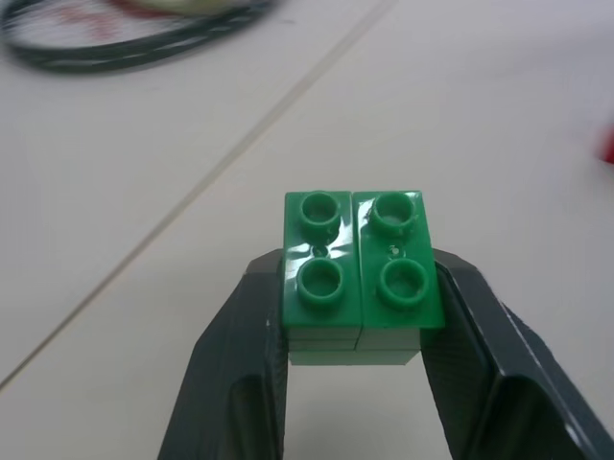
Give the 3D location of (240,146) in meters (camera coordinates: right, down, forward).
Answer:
(-0.043, -0.055, 0.245)

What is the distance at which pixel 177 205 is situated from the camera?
21.6 cm

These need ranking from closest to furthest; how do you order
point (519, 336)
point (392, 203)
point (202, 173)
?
point (519, 336)
point (392, 203)
point (202, 173)

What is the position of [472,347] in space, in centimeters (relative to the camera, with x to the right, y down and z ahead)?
(2.7, 1.9, 6.2)

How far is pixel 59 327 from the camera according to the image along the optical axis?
169mm

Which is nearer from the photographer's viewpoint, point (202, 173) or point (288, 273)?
point (288, 273)

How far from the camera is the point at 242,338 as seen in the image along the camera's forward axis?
64mm

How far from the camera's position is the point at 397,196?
0.084 metres

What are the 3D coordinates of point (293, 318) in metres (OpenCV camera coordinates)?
(-0.003, 0.017, 0.074)

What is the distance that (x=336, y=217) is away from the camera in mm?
80

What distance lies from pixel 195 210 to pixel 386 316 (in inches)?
6.37

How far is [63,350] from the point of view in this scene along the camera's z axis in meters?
0.161

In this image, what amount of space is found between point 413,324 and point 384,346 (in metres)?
0.013

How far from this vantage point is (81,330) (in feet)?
0.546

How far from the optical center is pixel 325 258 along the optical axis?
7.5cm

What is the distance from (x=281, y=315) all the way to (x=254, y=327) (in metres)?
0.010

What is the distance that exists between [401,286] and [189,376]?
43 mm

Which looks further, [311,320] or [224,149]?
[224,149]

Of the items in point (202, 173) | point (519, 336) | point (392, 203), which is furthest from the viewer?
point (202, 173)

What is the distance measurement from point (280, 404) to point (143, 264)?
14.4 centimetres

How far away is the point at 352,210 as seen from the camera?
0.086m

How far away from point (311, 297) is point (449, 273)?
0.093 feet

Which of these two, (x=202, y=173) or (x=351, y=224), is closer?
(x=351, y=224)
